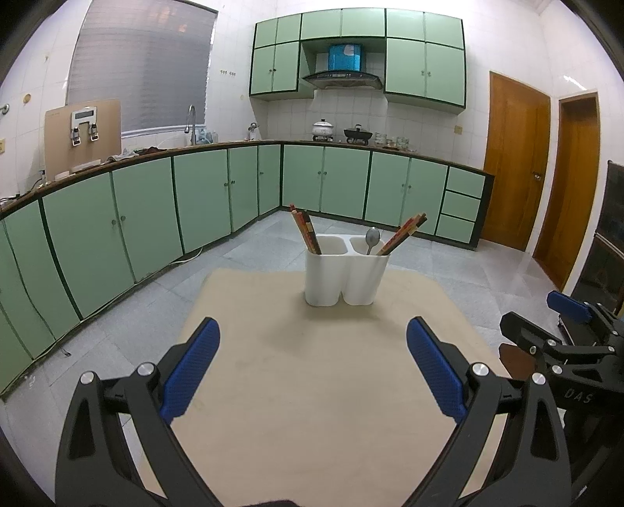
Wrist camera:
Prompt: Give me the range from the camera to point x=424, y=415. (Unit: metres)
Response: 0.247 m

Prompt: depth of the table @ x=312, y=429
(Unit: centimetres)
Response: 23.9 cm

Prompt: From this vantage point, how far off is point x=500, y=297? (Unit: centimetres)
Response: 133.4 cm

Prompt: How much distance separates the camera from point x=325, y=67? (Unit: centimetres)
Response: 220.5 cm

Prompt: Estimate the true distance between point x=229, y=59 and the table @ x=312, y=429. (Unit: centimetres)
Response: 293.2 cm

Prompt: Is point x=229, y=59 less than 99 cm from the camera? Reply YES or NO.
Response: NO

